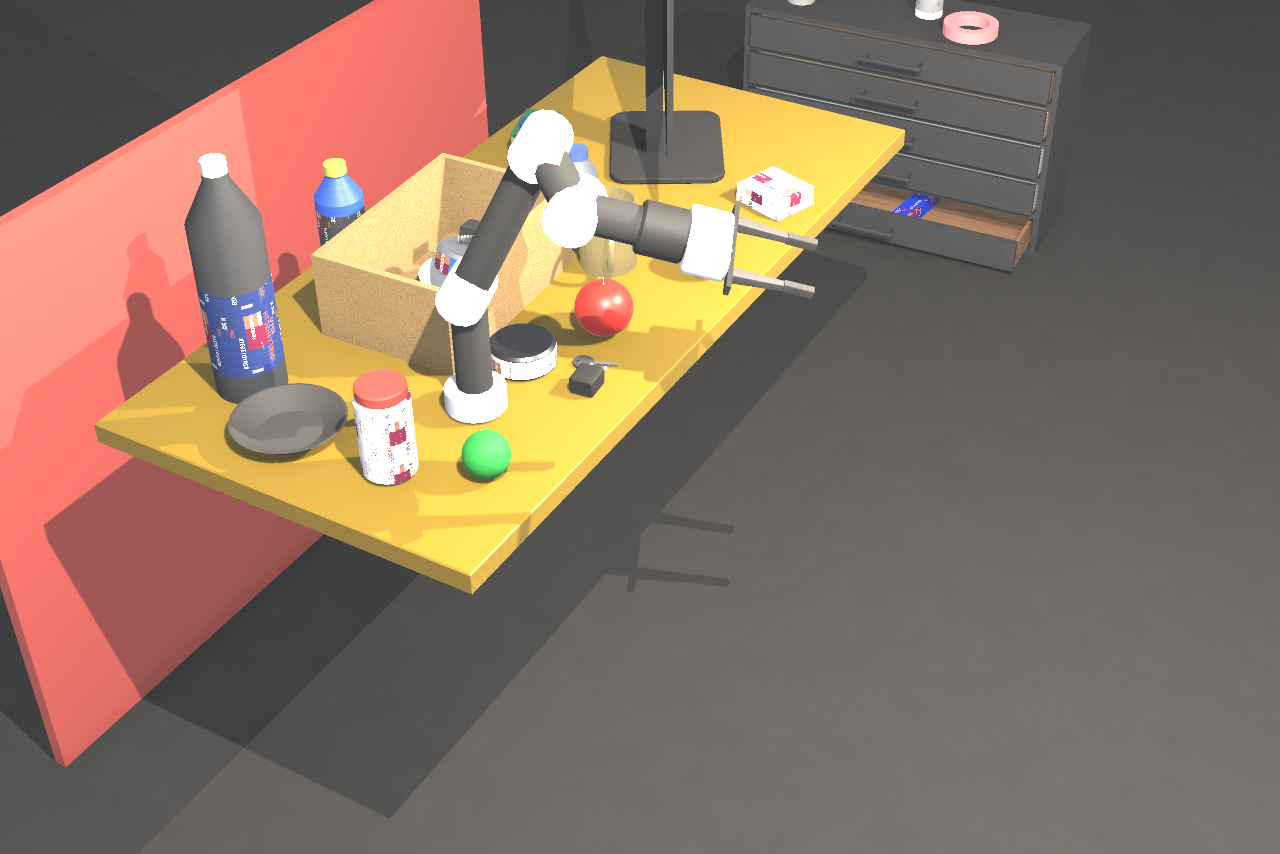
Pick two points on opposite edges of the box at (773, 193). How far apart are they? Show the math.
Actual size ≈ 9.3 cm
Edge pixels: (746, 179), (803, 208)
Apparent size = √((803 - 746)² + (208 - 179)²) = 64 px
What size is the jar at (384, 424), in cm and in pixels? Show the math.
Actual size ≈ 13.4 cm
Edge pixels: (377, 369), (393, 484)
Apparent size = √((393 - 377)² + (484 - 369)²) = 116 px
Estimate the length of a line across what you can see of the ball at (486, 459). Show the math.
Actual size ≈ 5.5 cm
Edge pixels: (486, 430), (486, 479)
Apparent size = 479 - 430 = 49 px
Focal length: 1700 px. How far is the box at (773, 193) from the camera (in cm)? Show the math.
Depth = focal length · actual size / apparent size = 1700 · 9.3 / 64 = 247.0 cm
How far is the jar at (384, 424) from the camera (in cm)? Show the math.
Depth = focal length · actual size / apparent size = 1700 · 13.4 / 116 = 196.4 cm
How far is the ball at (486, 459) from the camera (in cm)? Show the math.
Depth = focal length · actual size / apparent size = 1700 · 5.5 / 49 = 190.8 cm
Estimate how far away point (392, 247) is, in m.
2.268
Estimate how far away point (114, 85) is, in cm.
446.4
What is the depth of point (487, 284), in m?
1.937
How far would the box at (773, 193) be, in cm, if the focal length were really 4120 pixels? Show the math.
Depth = focal length · actual size / apparent size = 4120 · 9.3 / 64 = 598.7 cm
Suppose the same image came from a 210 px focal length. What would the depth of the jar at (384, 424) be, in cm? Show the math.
Depth = focal length · actual size / apparent size = 210 · 13.4 / 116 = 24.3 cm
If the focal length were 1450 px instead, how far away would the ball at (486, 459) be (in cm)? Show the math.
Depth = focal length · actual size / apparent size = 1450 · 5.5 / 49 = 162.8 cm
